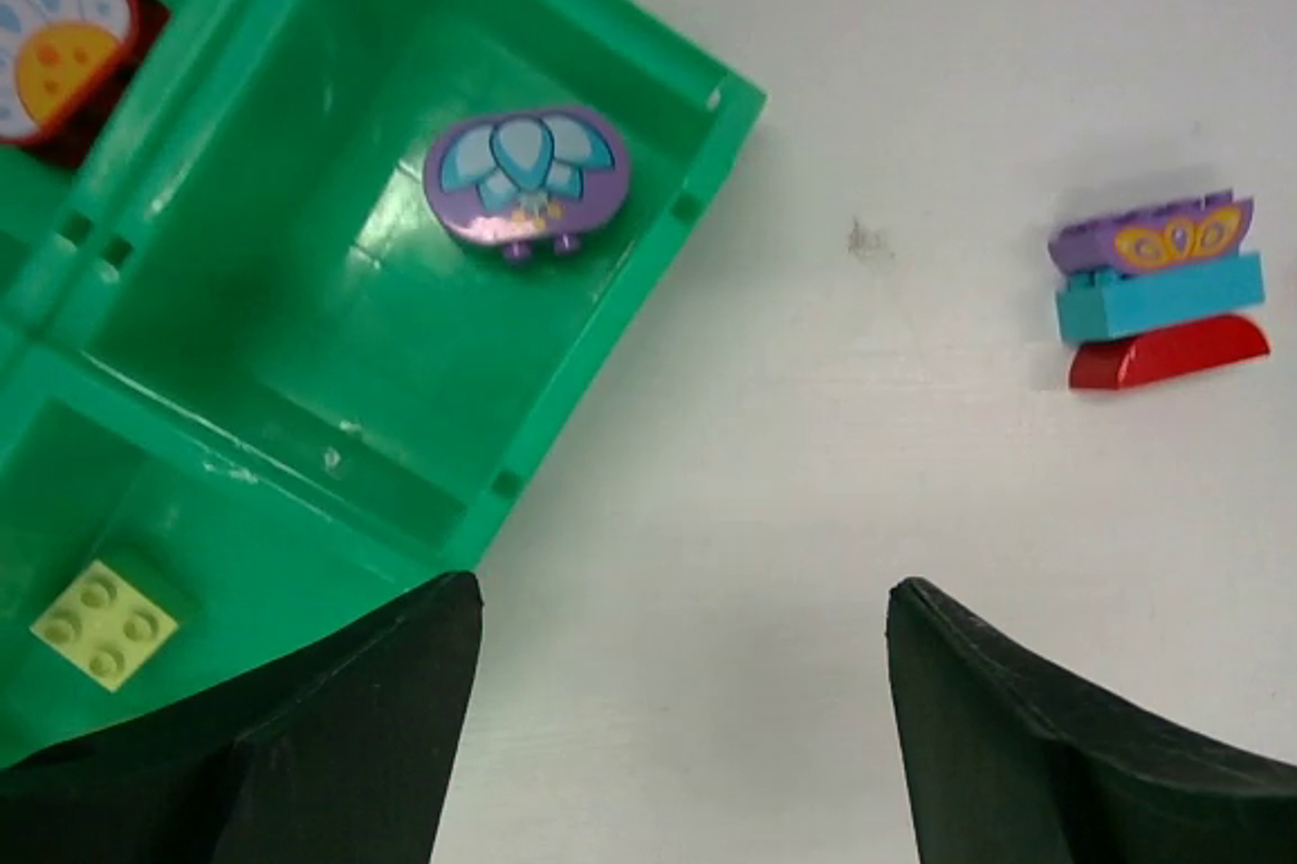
Query: Trimming one side off the image so that the pale yellow-green lego @ [106, 627] is cut out, which side goes, the left or right?
Result: left
Query: Which direction of camera yaw, left or right, would take the pale yellow-green lego @ [106, 627] farther from the middle of the image?
Result: right
